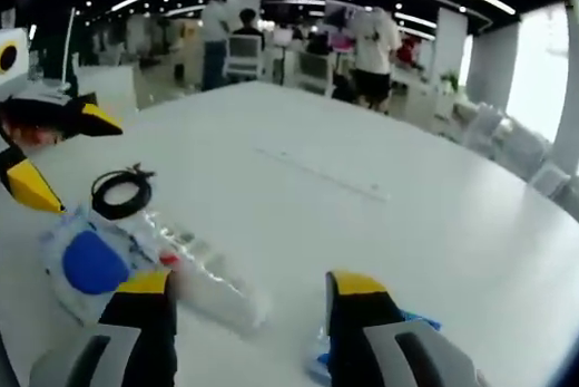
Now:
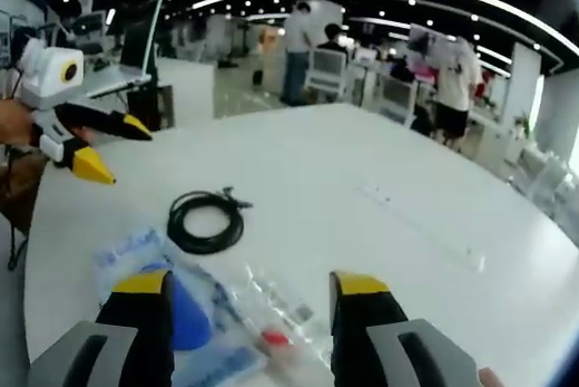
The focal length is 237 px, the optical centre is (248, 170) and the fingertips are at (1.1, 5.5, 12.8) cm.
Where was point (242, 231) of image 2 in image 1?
[150, 195]
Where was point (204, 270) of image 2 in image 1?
[120, 228]
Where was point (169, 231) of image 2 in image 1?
[93, 205]
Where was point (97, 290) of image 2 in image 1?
[44, 264]
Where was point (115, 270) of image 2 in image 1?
[55, 244]
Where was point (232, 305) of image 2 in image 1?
[142, 249]
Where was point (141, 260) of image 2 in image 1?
[74, 230]
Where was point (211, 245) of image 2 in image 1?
[125, 210]
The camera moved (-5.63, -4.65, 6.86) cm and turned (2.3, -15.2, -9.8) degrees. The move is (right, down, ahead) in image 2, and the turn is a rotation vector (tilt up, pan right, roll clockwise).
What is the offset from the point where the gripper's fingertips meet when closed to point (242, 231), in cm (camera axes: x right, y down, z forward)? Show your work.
Same point in image 1: (150, 195)
Lens distortion: small
With the camera's turn undone = (150, 195) rotated by (-2.3, 15.2, 9.8) degrees = (214, 192)
Parallax in y = 192 − 231 = -39 px
Pixels from centre = 192 − 170 = 22 px
Depth = (focal length × move down − pixels from centre × move ahead) / parallax = (237 × (-4.65) − 22 × 6.86) / (-39) = (-1102.05 − 150.92) / (-39) = -1252.97 / (-39) = 32.1 cm
Right of the camera = (x − centre x) × depth / focal length = (242 − 248) × 32.1 / 237 = -0.8 cm
Down from the camera = (y − centre y) × depth / focal length = (231 − 170) × 32.1 / 237 = 8.3 cm
Offset = (right, down, depth) − fingertips = (-0.8, 8.3, 32.1) − (1.1, 5.5, 12.8) = (-1.9, 2.8, 19.3) cm
Between the fingers? no
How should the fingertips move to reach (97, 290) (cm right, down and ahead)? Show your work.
Same point in image 1: (44, 264)
Lens distortion: too large to triangulate
Depth by eye ≈ 20.7 cm
Right of the camera ≈ -17.5 cm
Down from the camera ≈ 13.9 cm
Offset = (right, down, depth) − fingertips = (-17.5, 13.9, 20.7) − (1.1, 5.5, 12.8) = (-18.6, 8.4, 7.9) cm
Between the fingers? no
